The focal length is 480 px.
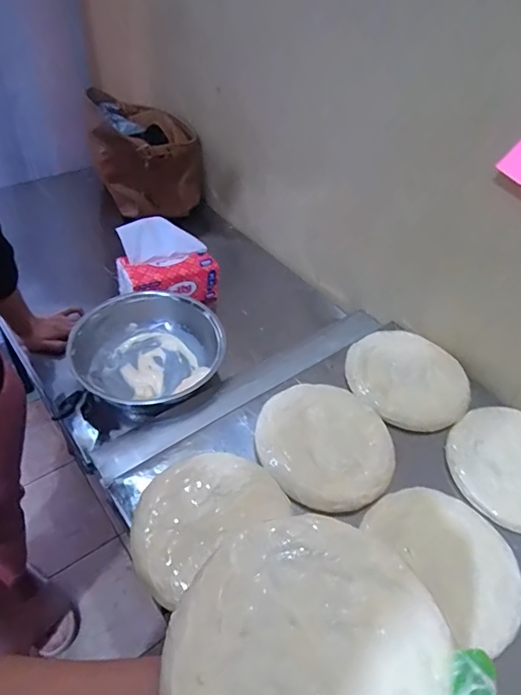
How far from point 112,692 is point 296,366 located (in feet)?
1.809

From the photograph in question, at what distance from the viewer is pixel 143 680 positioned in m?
0.353

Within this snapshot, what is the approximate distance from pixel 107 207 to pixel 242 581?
4.073ft

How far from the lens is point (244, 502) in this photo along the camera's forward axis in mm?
637

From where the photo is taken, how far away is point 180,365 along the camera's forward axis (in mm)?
909

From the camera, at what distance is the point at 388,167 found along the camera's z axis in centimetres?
97.6

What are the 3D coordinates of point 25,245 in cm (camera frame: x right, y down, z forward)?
(-64.1, -27.9, 130.9)

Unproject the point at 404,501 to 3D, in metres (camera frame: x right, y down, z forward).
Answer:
(0.199, 0.214, 0.666)

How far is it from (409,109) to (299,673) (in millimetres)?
911

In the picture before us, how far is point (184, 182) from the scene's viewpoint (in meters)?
1.238

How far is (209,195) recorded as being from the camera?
51.04 inches

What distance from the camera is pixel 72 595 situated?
51.55 inches

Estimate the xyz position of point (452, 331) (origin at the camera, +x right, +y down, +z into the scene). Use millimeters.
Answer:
(353, -30, 884)

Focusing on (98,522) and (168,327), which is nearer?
(168,327)

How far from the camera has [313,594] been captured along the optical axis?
0.350 metres

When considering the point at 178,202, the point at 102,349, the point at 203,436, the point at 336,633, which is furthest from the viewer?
the point at 178,202

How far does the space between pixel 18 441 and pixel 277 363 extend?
1.546 ft

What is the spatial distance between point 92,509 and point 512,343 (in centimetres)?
118.6

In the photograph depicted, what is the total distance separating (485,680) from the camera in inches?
12.58

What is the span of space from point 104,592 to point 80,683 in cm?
109.9

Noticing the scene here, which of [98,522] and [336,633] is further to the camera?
[98,522]

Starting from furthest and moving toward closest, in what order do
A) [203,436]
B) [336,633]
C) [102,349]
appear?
[102,349]
[203,436]
[336,633]
